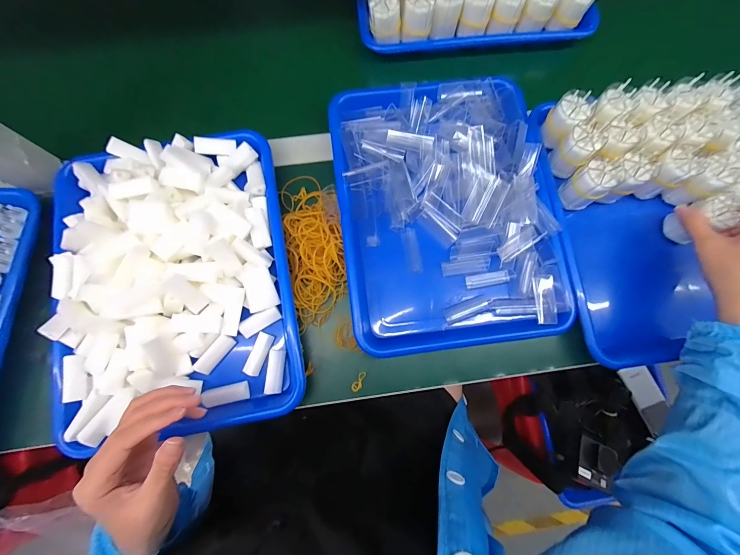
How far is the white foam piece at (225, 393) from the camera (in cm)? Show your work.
Opposite edges: (201, 400), (249, 389)
Physical size ~ 5.3 cm
Size in the image = sqrt((249 - 201)**2 + (400 - 389)**2) = 49 px
Focal length ~ 320 px
Depth = focal length * physical size / size in the image = 320 * 5.3 / 49 = 34.6 cm
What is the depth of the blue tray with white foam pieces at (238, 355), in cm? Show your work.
Opposite edges: (213, 135), (211, 430)
Physical size ~ 31.9 cm
Size in the image = sqrt((213 - 211)**2 + (430 - 135)**2) = 295 px
Depth = focal length * physical size / size in the image = 320 * 31.9 / 295 = 34.6 cm
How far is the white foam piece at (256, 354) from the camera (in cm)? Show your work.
Opposite edges: (267, 333), (248, 376)
Physical size ~ 5.1 cm
Size in the image = sqrt((267 - 248)**2 + (376 - 333)**2) = 47 px
Depth = focal length * physical size / size in the image = 320 * 5.1 / 47 = 34.7 cm
